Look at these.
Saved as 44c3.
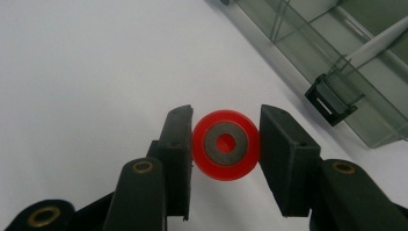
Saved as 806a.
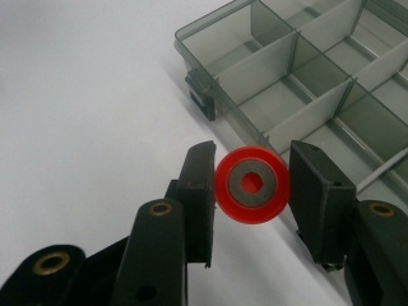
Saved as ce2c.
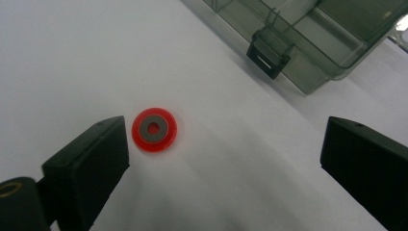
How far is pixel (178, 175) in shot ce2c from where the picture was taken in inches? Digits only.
5
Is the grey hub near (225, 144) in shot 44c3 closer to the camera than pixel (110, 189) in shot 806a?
yes
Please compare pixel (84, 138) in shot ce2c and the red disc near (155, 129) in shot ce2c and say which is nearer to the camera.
pixel (84, 138) in shot ce2c
